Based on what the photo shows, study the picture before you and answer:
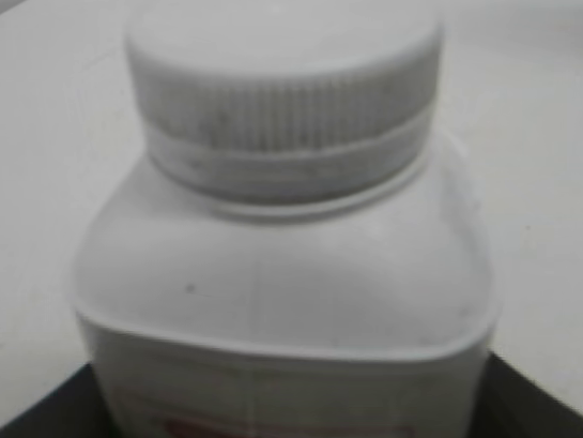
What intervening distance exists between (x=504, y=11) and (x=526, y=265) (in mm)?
262

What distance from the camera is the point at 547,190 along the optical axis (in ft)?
0.732

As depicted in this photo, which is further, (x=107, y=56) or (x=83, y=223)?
(x=107, y=56)

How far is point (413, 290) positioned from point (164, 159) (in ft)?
0.454

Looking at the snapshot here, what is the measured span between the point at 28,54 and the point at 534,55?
1.129ft

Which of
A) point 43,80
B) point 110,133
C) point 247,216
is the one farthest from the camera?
point 43,80

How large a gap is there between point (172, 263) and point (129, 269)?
0.051 ft

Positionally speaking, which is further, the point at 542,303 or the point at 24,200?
the point at 24,200

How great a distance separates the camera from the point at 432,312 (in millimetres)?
175

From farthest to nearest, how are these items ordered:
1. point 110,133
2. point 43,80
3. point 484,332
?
point 43,80
point 110,133
point 484,332

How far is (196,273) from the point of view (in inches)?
7.42

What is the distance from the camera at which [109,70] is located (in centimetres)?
34.6

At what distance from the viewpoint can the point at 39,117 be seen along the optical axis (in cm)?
30.1

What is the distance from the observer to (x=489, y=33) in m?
0.353

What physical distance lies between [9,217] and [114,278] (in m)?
0.077

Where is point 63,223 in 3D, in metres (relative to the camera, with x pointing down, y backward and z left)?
(0.002, -0.226, 0.098)

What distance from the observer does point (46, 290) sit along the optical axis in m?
0.196

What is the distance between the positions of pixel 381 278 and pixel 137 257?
0.090 m

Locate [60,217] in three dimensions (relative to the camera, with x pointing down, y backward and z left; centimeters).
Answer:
(-0.1, -22.9, 10.1)

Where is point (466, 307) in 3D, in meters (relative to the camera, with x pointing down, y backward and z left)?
(0.029, -0.177, -0.058)

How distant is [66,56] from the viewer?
1.207 ft

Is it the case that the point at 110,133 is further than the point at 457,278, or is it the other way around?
the point at 110,133

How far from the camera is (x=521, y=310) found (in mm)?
177
